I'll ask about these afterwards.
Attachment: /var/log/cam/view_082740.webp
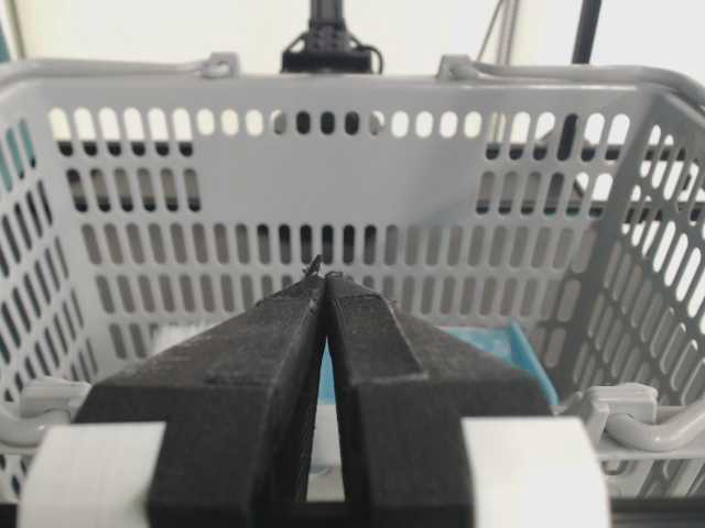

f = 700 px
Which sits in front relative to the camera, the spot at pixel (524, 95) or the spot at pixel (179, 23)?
spot at pixel (524, 95)
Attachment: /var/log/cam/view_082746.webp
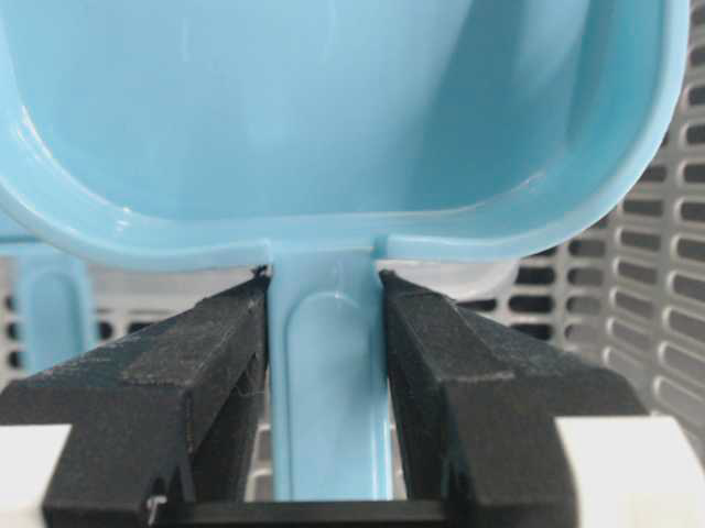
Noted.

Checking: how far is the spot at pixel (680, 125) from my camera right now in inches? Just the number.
10.8
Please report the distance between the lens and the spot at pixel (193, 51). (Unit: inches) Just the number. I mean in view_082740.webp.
41.4
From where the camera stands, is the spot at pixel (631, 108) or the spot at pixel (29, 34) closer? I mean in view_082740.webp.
spot at pixel (631, 108)
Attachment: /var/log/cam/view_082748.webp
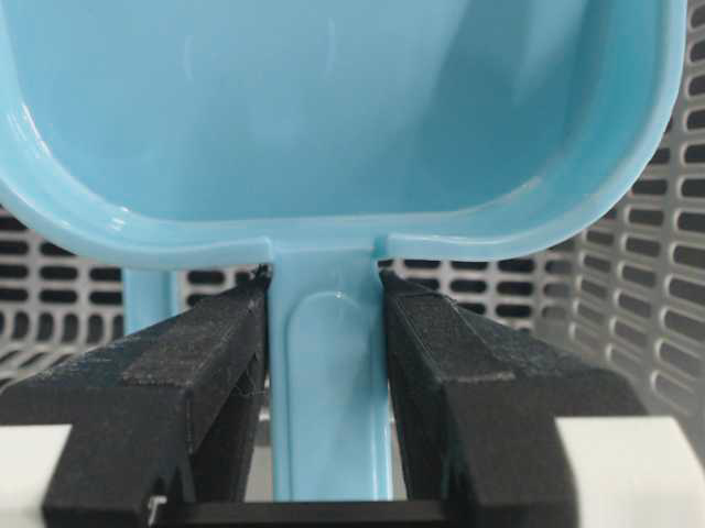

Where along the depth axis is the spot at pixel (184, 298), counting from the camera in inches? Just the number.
16.2
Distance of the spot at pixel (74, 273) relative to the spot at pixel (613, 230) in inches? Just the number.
12.2
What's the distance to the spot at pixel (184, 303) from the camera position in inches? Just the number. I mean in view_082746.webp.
10.5
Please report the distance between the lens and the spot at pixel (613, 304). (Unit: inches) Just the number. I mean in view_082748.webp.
14.5
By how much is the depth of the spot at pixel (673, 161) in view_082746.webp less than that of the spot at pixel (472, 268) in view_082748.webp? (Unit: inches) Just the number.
5.6
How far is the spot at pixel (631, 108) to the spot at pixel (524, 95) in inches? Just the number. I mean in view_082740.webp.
2.4
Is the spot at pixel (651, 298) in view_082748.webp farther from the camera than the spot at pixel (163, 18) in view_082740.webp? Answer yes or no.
No
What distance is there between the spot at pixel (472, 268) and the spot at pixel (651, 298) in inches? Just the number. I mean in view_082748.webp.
4.3
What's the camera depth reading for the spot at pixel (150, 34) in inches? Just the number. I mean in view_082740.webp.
40.9
